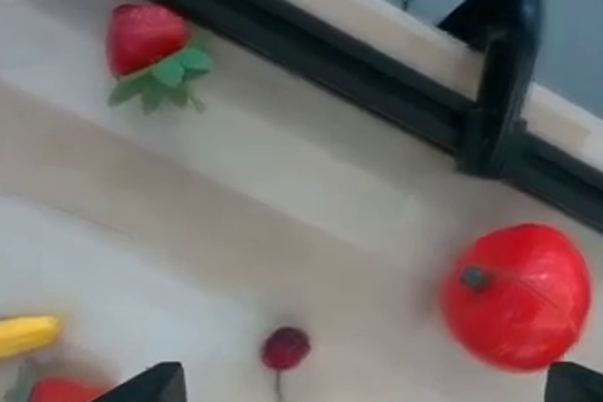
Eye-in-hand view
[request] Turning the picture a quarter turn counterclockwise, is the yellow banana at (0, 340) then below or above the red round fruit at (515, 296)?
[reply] below
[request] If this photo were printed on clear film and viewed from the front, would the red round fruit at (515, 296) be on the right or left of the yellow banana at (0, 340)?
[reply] right
